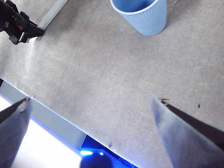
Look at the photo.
| tool tip to the brush at pixel (58,5) along axis | 41.3 centimeters |
| remaining stroke from the fingertips to the cup at pixel (149,20) | 18.3 centimeters |
| the brush at pixel (58,5) offset from gripper (L/R) | 9.1 centimeters to the left |
